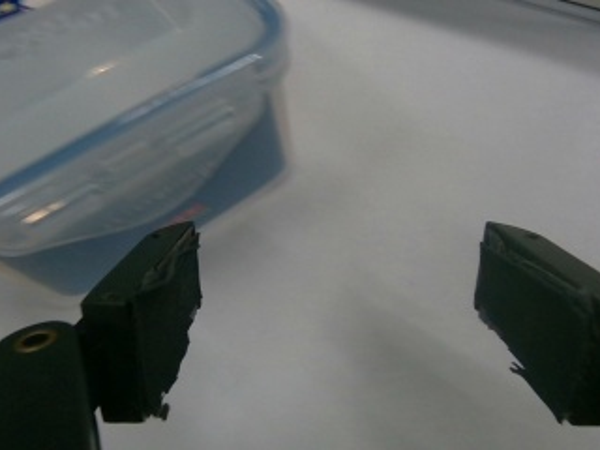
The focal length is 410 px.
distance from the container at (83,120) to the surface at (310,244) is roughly 139 millimetres
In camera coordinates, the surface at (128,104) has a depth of 211 millimetres.
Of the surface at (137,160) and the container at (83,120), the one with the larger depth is the container at (83,120).
